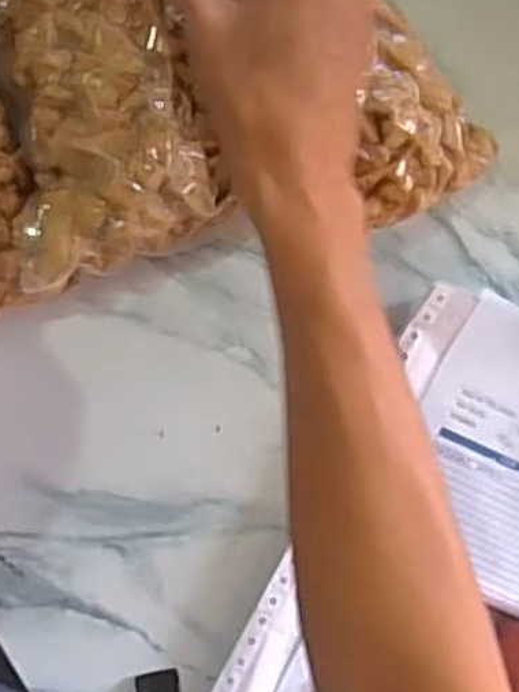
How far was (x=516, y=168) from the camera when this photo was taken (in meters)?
0.49

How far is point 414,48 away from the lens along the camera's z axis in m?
0.42

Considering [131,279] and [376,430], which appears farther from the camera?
[131,279]

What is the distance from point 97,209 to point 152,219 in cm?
2.5

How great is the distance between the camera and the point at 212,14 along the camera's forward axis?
0.33m

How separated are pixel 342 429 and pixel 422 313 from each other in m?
0.17

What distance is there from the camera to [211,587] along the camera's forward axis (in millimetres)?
523

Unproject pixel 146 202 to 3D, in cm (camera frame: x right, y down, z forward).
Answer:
(-5.1, -6.6, 40.9)

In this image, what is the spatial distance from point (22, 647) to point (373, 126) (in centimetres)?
34.2

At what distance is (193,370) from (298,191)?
0.636ft

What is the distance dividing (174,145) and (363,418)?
16.4cm

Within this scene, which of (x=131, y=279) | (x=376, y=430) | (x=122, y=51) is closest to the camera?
(x=376, y=430)

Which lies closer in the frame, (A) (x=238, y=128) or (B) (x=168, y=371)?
(A) (x=238, y=128)

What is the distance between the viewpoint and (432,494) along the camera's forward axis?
1.076 feet

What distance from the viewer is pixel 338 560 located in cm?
33.1

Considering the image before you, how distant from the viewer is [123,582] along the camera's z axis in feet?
1.70

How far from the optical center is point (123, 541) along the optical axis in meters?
0.51

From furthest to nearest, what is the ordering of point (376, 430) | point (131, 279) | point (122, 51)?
point (131, 279)
point (122, 51)
point (376, 430)

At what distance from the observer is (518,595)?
526 millimetres

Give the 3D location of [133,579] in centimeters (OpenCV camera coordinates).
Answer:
(-7.0, 12.8, 51.9)

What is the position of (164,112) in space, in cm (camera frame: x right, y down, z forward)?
(-4.4, -10.8, 40.8)

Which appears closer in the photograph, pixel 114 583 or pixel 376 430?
pixel 376 430

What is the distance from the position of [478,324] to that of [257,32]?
22.6cm
